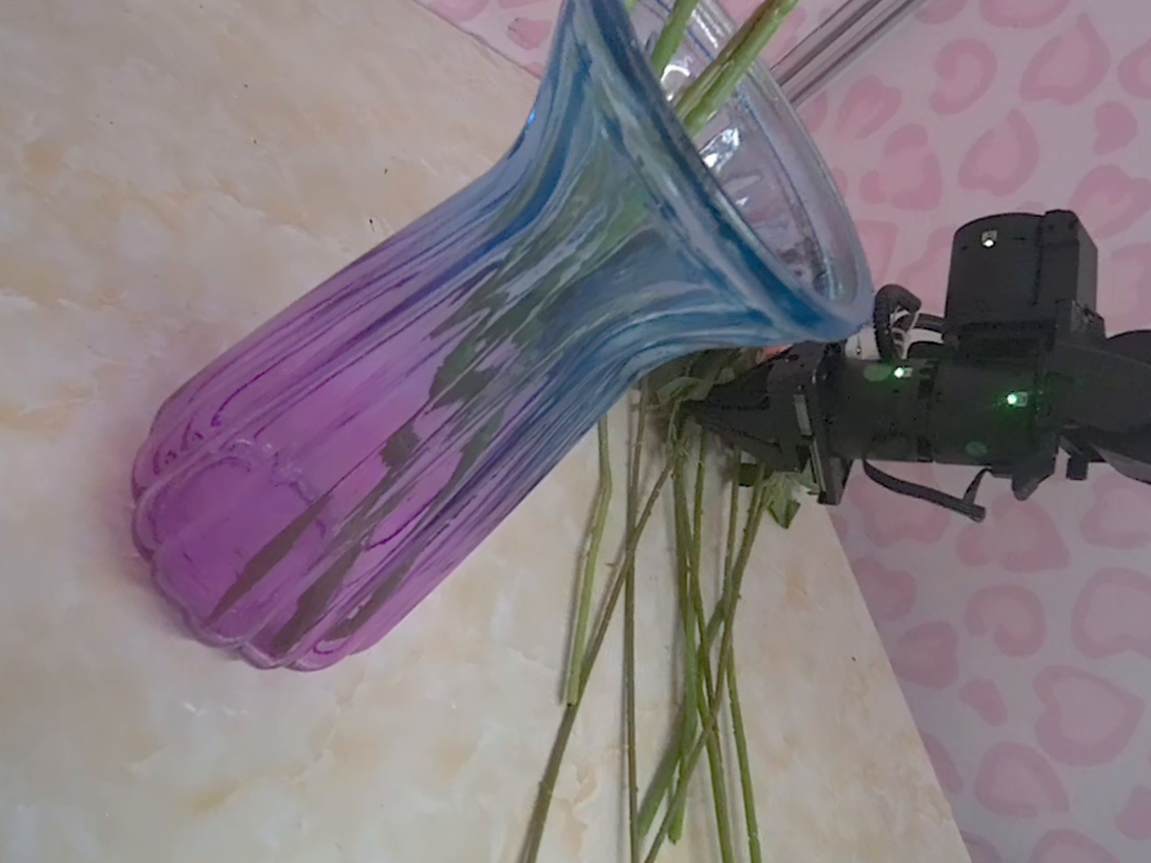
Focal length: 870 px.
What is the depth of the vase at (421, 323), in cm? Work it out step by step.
Physical span ≈ 22.4 cm
Endpoints: (132, 512), (778, 91)
Span in the image = √((778 − 132)² + (512 − 91)²) = 771 px
Depth = focal length × physical span / span in the image = 870 × 22.4 / 771 = 25.3 cm
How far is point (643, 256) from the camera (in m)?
0.176
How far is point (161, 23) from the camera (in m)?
0.409
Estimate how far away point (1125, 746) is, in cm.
65.8
